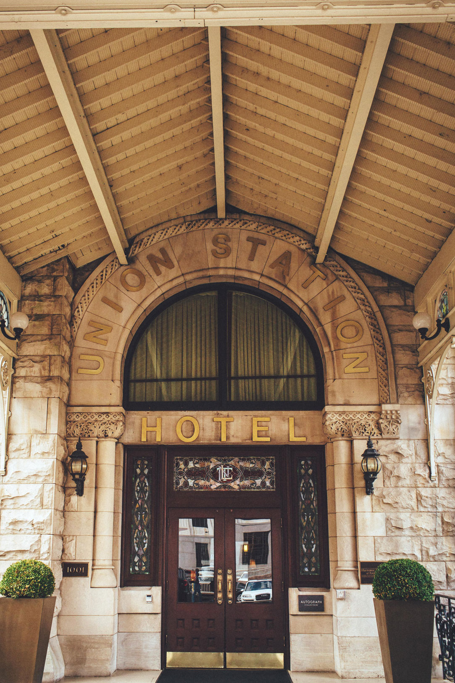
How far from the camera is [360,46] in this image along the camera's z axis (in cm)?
632

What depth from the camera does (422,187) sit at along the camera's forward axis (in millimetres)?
7589

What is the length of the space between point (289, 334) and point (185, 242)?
2.02m

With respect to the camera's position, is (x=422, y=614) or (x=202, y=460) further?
(x=202, y=460)

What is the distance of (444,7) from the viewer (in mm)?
4529

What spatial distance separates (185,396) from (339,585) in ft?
10.7

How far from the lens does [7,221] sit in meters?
8.22

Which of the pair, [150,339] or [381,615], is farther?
[150,339]

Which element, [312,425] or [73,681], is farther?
[312,425]

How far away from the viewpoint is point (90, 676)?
8.39 metres

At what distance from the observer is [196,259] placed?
1000cm

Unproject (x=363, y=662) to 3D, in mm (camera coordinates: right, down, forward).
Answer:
(1642, 3885, 8351)

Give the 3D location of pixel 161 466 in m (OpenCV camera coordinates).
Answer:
(-0.92, 1.74, 9.55)

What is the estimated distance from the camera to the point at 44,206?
831 centimetres

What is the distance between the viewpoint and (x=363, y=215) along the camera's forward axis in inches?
343

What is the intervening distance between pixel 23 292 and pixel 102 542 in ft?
11.6

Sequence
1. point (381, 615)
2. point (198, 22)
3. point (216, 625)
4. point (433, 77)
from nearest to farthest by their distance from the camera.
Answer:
point (198, 22) → point (433, 77) → point (381, 615) → point (216, 625)

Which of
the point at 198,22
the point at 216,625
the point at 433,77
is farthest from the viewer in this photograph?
the point at 216,625

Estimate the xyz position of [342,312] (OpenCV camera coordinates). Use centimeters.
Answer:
(160, -40, 966)

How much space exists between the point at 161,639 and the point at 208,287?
490 centimetres

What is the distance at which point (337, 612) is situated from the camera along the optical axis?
8573 mm

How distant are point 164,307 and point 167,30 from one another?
4318 mm

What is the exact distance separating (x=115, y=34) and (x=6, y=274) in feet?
11.8
